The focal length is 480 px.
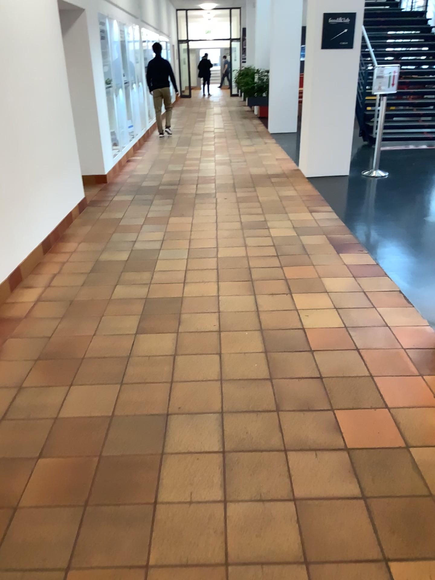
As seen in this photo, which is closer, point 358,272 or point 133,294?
point 133,294

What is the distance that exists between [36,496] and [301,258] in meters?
2.72

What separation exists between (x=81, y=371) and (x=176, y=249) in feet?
6.07

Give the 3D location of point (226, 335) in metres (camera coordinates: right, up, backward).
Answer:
(0.06, -0.30, -2.84)

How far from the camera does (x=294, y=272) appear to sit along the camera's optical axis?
367cm

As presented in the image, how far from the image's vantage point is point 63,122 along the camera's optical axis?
4.88 m

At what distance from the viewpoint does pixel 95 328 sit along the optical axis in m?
2.94

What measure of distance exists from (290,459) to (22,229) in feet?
8.97

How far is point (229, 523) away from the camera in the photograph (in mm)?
1662

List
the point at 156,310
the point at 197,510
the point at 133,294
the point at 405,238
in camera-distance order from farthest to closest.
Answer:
the point at 405,238 → the point at 133,294 → the point at 156,310 → the point at 197,510

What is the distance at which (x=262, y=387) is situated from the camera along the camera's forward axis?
2371mm

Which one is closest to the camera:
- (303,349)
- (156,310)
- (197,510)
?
(197,510)

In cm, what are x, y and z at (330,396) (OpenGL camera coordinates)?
(54, -54, -229)

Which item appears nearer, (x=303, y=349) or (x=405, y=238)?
(x=303, y=349)

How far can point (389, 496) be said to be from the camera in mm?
1752

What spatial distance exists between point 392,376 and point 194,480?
1164mm

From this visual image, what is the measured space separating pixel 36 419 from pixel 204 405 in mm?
767

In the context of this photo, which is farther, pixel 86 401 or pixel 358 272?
pixel 358 272

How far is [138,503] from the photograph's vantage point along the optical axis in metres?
1.75

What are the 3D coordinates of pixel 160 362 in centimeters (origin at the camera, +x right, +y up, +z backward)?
(-30, -43, -260)

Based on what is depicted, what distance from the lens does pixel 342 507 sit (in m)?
1.71

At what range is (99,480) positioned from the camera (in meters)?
1.85

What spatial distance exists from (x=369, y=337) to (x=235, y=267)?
1.32m
